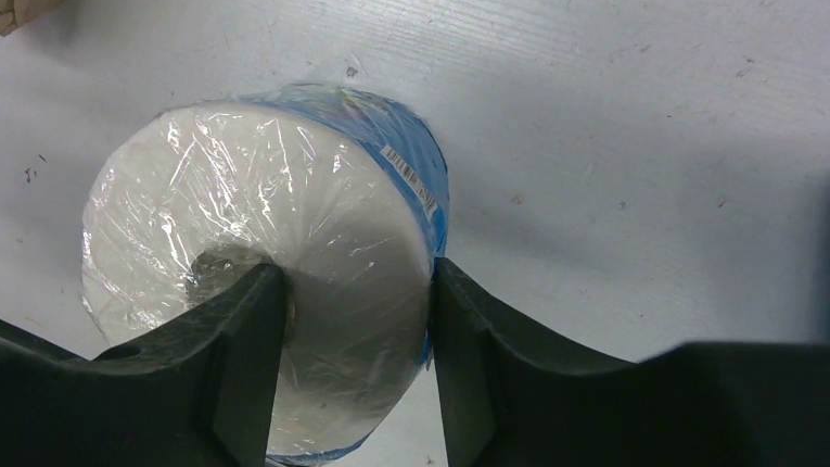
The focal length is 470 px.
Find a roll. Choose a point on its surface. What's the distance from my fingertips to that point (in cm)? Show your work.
Where the fingertips would meet: pixel (356, 263), depth: about 14.9 cm
Roll: pixel (288, 178), depth: about 12.2 cm
Ahead = object depth - fingertip depth = 12.2 - 14.9 = -2.7 cm
Right of the fingertips: about -1.7 cm
Down from the fingertips: about -2.5 cm
Distance = sqrt(ahead^2 + right^2 + down^2) = sqrt((-2.7)^2 + (-1.7)^2 + (-2.5)^2) = 4.1 cm
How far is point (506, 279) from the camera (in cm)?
22.4
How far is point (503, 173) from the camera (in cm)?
21.1
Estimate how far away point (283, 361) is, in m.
0.14
